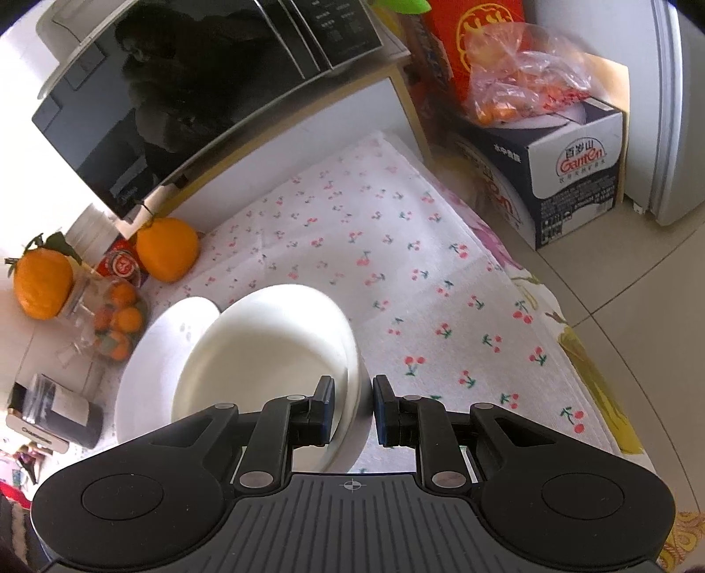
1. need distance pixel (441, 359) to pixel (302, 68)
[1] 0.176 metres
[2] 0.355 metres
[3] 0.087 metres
2
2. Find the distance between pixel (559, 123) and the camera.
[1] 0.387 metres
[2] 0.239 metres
1
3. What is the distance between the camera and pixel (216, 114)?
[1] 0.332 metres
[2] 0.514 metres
1
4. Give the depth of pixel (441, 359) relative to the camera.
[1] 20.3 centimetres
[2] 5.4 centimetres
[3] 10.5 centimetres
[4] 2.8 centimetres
1
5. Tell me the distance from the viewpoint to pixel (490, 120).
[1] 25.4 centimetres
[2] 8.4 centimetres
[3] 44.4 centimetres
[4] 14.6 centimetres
3
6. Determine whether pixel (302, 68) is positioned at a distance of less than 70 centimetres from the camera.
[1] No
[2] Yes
2
